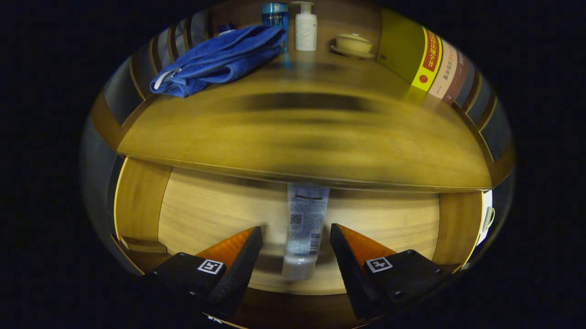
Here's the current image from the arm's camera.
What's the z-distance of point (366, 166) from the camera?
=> 78 millimeters
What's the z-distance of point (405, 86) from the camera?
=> 142 millimeters
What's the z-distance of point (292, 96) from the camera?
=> 112 millimeters
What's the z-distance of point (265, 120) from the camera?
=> 97 millimeters
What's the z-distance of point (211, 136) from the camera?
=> 93 millimeters
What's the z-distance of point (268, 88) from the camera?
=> 120 millimeters
